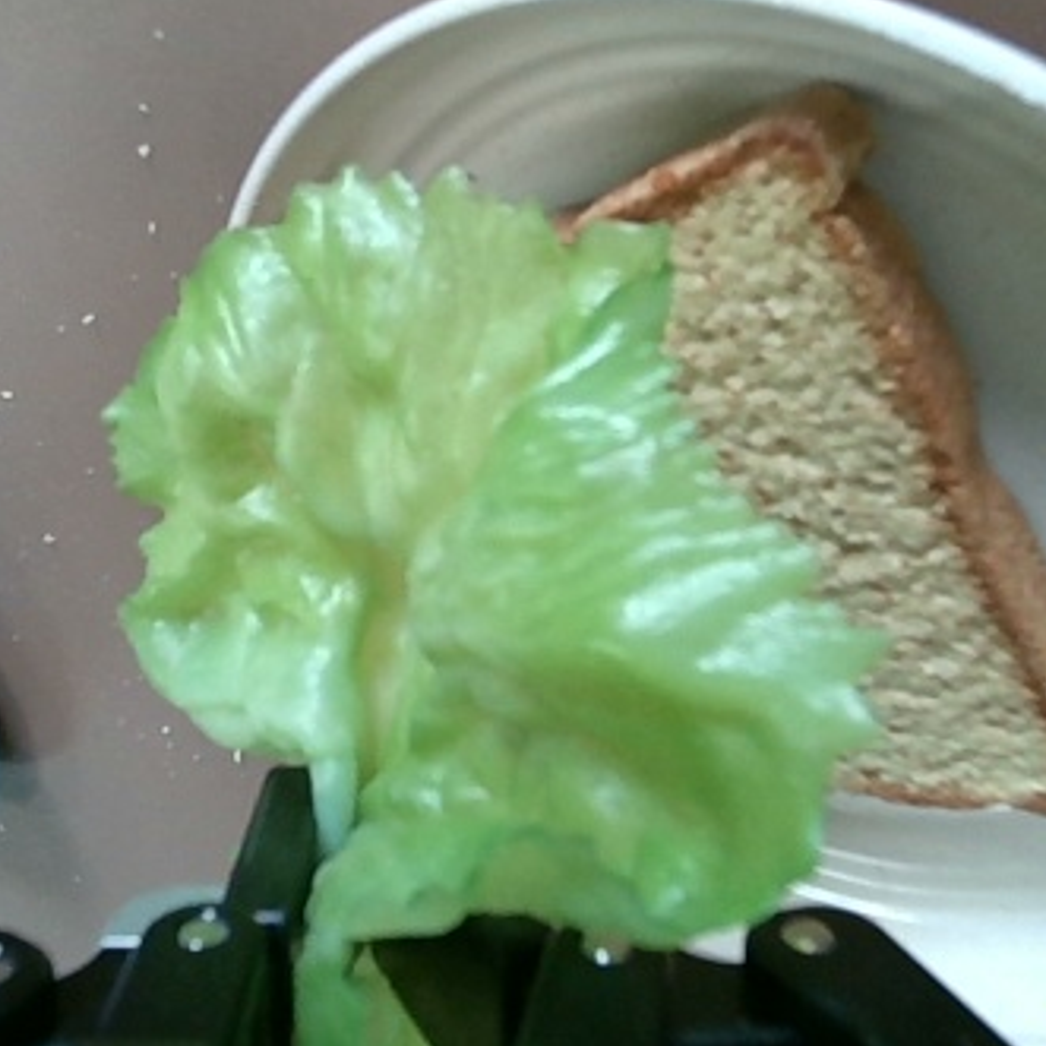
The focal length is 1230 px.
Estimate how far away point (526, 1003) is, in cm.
10.5
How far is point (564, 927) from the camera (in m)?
0.122
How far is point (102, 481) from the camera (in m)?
0.341
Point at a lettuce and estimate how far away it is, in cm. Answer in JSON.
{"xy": [459, 570], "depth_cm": 13.4}
